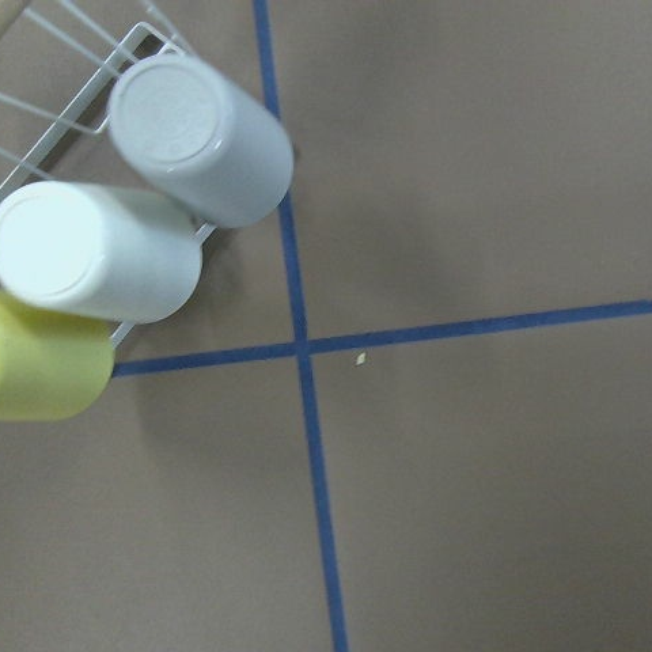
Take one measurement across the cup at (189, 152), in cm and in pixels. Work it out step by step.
True span ≈ 6.0 cm
Opposite edges: (161, 190), (239, 88)
Span in pixels = √((239 - 161)² + (190 - 88)²) = 128 px
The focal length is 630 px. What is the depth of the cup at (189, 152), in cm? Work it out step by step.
Distance = focal length × true span / span in pixels = 630 × 6.0 / 128 = 29.5 cm
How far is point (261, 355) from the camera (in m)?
0.427
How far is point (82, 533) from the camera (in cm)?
42.6
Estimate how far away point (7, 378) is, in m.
0.281
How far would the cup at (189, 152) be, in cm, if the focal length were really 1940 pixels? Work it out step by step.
Distance = focal length × true span / span in pixels = 1940 × 6.0 / 128 = 90.9 cm
